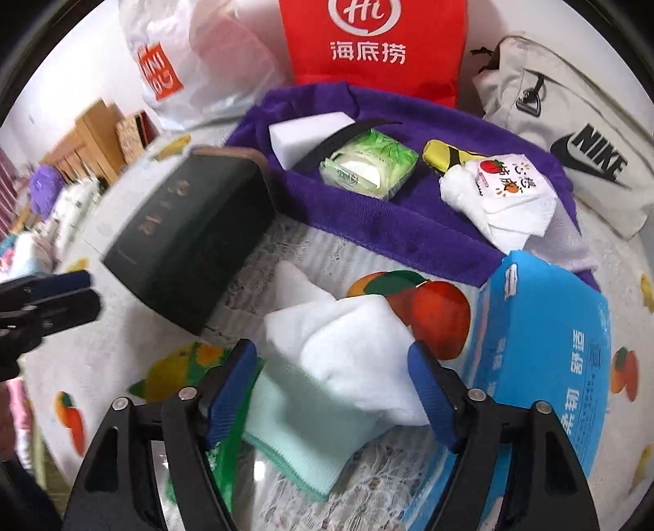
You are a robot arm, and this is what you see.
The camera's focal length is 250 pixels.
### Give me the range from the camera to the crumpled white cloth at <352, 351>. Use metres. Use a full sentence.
In camera coordinates, the crumpled white cloth at <352, 351> has a depth of 0.112 m.

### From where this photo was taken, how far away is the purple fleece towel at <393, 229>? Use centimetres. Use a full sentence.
In this image, the depth of the purple fleece towel at <393, 229> is roughly 15.2 cm.

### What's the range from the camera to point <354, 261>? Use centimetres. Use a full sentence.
The z-distance from the camera to point <354, 261> is 17.3 cm.

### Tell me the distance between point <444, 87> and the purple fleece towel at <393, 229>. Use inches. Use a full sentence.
Point <444, 87> and the purple fleece towel at <393, 229> are 9.0 in apart.

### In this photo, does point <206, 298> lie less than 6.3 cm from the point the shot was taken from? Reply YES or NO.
NO.

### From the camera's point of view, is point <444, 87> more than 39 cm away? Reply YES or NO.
NO.

